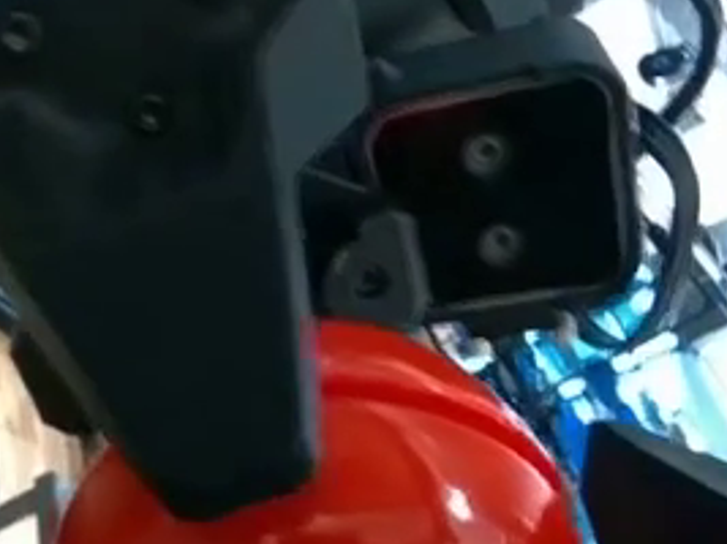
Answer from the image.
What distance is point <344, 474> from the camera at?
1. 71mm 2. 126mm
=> 1.
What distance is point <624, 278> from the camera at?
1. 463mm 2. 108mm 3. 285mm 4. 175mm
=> 4.
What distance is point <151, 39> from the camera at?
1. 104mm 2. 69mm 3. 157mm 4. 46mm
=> 1.
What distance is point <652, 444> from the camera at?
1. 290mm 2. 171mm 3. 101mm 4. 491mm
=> 3.
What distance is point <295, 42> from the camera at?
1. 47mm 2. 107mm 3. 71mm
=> 2.
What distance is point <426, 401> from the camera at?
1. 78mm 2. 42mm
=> 1.
